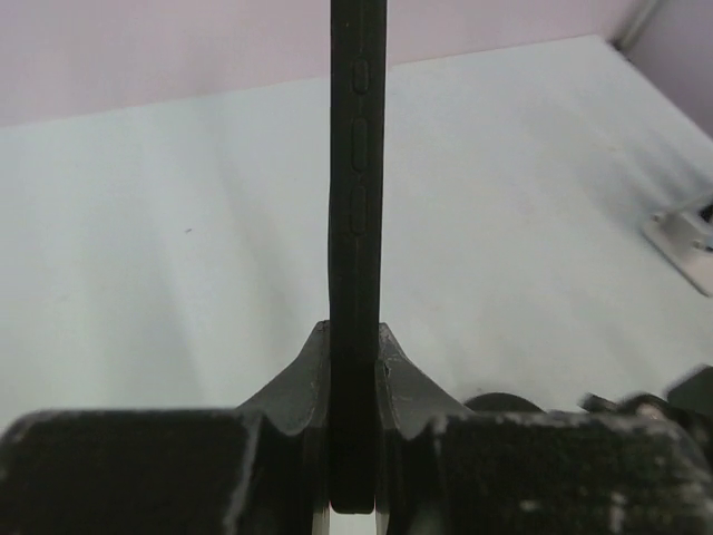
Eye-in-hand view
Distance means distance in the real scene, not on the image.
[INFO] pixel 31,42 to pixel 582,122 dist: 0.67 m
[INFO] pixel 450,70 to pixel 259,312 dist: 0.46 m
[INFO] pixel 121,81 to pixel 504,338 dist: 0.50 m
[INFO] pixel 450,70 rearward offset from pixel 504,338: 0.21 m
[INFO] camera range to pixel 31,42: 0.43 m
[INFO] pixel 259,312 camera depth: 0.40 m
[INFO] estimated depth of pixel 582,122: 0.61 m
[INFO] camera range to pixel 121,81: 0.49 m
